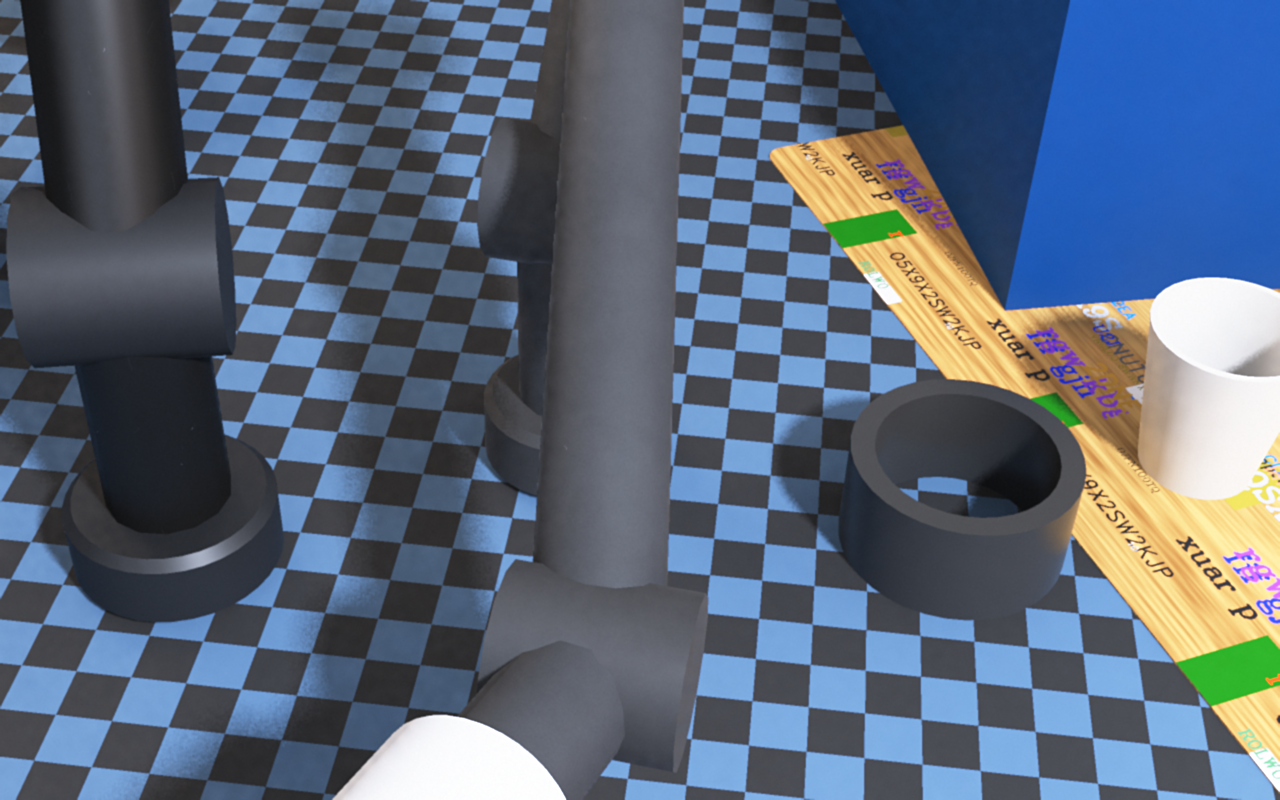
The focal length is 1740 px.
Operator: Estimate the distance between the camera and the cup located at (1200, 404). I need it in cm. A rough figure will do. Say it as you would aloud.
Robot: Seventy-three centimetres
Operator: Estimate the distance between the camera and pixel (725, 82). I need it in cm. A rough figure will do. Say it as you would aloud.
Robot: One hundred three centimetres
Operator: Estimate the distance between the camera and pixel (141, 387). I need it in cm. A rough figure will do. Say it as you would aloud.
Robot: Sixty-three centimetres
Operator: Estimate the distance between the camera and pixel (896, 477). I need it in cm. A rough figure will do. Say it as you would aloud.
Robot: Seventy-six centimetres
